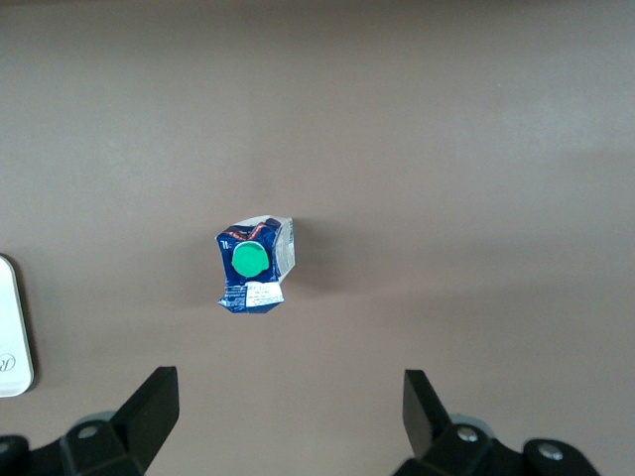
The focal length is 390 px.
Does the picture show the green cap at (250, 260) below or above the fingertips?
above
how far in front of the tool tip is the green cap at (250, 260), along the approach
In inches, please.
7.9 in
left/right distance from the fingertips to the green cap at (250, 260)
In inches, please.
2.1 in left
